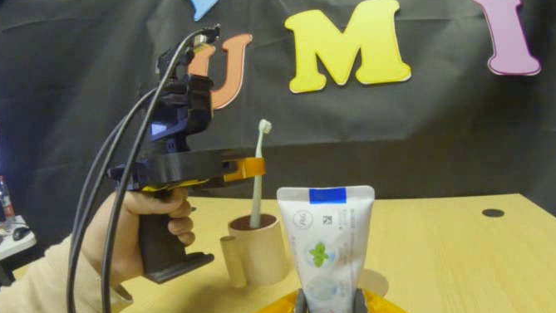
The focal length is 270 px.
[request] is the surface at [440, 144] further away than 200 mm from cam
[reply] Yes.
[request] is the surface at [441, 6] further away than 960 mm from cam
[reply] No.
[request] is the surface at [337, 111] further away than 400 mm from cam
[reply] Yes.
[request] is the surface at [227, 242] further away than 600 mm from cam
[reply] No.
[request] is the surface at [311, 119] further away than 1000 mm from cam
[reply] No.
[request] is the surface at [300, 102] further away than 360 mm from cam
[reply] Yes.
